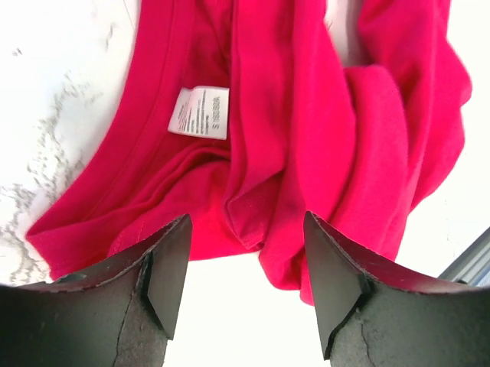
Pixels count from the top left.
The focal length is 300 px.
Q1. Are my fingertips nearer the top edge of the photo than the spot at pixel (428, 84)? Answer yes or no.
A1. no

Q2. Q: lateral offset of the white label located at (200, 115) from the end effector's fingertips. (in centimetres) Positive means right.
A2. -2.3

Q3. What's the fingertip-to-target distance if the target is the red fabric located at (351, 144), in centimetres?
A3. 6.4

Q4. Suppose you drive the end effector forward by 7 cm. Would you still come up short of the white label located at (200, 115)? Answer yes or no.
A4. no

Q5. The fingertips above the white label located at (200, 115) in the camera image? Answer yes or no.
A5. no

